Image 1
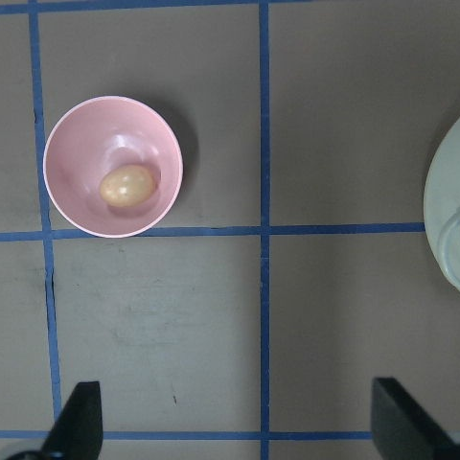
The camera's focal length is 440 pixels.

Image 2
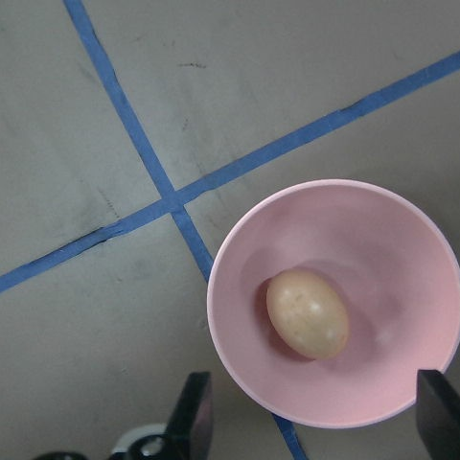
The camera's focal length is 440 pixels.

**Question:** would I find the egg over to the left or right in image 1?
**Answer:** Left

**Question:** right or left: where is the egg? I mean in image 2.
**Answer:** Right

